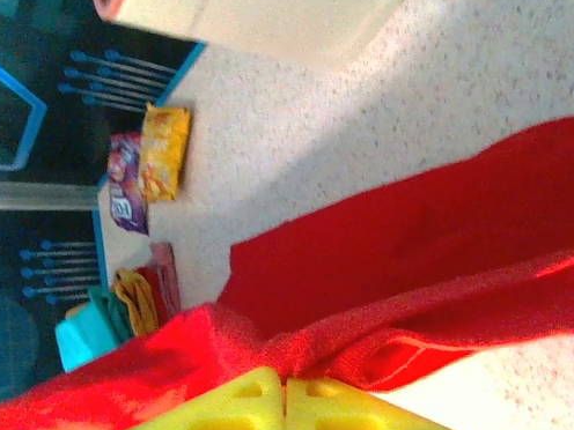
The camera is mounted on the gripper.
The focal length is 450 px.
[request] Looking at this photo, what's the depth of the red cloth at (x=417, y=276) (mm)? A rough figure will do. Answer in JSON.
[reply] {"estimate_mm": 314}
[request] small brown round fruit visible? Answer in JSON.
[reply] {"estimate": false}
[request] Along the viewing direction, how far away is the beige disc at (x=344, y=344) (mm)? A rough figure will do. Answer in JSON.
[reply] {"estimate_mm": null}
